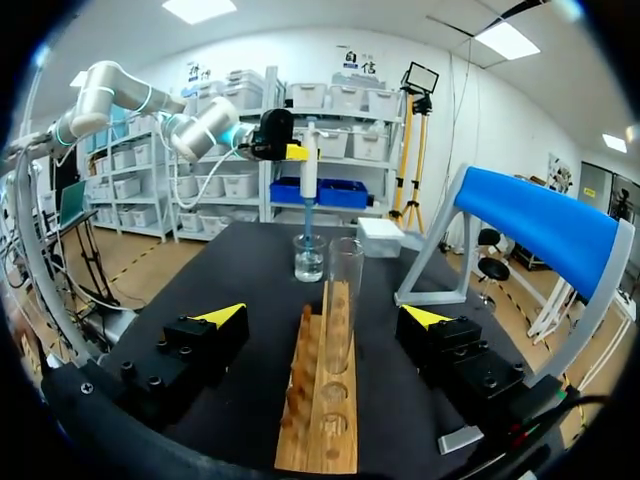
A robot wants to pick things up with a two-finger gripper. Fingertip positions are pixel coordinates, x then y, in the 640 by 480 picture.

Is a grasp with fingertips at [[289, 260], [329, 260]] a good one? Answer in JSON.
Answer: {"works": true}

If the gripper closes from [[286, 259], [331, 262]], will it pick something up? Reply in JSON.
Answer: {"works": true}

